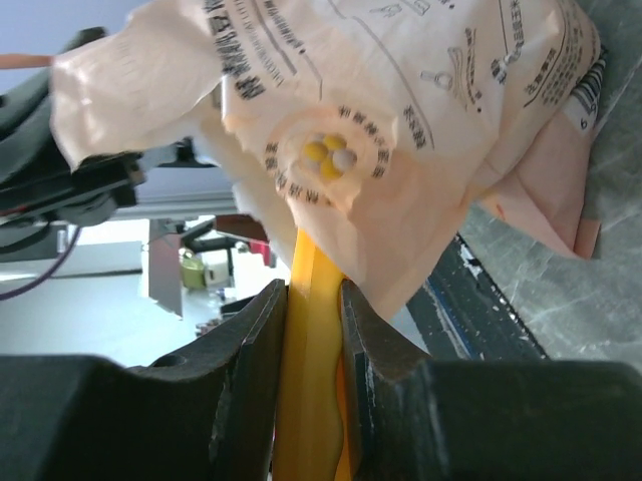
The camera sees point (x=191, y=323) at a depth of 2.88 m.
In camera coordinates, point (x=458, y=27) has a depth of 0.15 m.
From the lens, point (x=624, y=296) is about 0.19 m away.
